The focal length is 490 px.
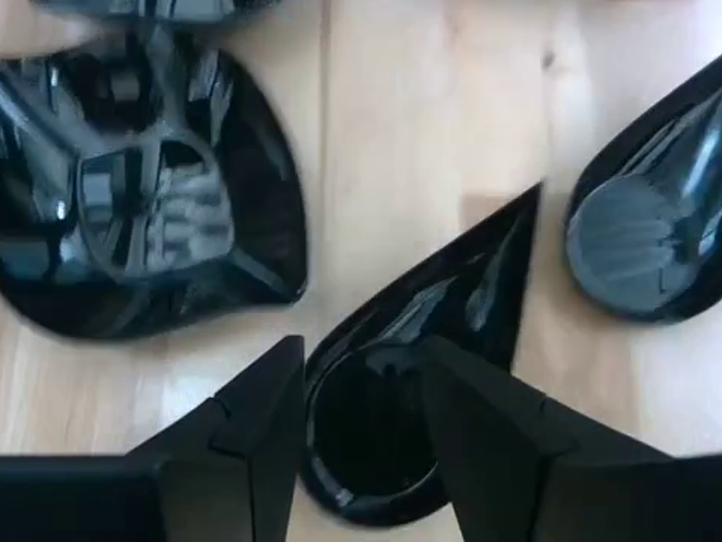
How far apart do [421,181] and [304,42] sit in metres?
0.063

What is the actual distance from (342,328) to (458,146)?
0.071 m

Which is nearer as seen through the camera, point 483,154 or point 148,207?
point 148,207

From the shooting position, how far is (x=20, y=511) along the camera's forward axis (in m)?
0.034

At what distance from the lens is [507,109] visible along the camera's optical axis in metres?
0.165

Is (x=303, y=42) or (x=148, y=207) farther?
(x=303, y=42)

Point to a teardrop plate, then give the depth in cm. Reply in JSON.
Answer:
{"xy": [375, 426], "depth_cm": 12.7}

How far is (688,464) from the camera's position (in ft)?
0.135

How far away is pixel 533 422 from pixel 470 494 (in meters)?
0.022

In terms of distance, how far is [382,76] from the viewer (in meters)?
0.165

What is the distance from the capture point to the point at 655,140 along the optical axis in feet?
0.500

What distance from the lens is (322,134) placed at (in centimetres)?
15.7

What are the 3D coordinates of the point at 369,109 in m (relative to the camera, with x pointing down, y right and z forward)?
(-0.053, 0.002, 0.161)

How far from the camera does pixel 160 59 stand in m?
0.130

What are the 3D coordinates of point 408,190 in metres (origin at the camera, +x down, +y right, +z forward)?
(-0.025, 0.014, 0.155)

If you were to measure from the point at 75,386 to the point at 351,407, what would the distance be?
78 millimetres

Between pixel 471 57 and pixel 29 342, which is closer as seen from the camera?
pixel 29 342

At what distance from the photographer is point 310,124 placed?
15.8 cm
